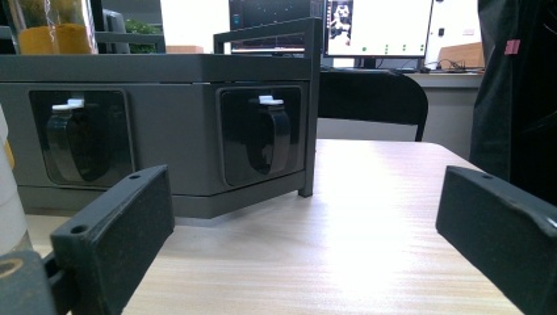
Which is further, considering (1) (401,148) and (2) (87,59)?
(1) (401,148)

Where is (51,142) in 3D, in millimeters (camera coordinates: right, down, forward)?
(-123, -8, 154)

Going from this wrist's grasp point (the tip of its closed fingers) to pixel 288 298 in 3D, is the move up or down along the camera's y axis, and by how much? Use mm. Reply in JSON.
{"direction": "down", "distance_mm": 57}

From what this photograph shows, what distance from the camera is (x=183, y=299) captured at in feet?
0.412

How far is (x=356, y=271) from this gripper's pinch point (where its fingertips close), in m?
0.070

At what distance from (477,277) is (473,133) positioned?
1.381 metres

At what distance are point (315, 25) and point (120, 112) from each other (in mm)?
139

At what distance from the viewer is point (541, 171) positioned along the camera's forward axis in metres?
1.125

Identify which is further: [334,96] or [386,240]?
[334,96]

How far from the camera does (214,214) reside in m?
0.175

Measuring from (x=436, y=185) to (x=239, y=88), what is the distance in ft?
0.696

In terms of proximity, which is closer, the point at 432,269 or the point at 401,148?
the point at 432,269

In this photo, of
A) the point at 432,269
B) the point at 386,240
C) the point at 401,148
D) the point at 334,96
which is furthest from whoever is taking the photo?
the point at 334,96

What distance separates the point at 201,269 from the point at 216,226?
0.047 m

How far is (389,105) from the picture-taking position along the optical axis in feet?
2.822

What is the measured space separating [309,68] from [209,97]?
8.1 centimetres

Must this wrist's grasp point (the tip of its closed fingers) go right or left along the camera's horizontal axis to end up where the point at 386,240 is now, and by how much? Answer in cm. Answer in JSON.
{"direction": "right", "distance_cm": 5.8}

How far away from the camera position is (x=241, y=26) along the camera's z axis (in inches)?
73.13

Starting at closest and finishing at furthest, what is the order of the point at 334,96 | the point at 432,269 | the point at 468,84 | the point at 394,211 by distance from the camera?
the point at 432,269 → the point at 394,211 → the point at 334,96 → the point at 468,84

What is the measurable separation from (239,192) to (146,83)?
0.280 ft

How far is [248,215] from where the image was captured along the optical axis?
207 mm

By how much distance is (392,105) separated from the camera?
0.853 meters

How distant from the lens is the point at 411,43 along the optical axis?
65.88 inches

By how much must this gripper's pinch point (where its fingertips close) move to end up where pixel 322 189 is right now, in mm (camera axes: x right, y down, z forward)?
(31, 22, 145)

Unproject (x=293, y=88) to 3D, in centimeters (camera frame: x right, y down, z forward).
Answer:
(1.1, -4.7, 19.6)

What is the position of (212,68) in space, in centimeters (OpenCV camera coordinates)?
(-3.6, -4.9, 15.8)

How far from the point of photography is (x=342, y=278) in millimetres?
141
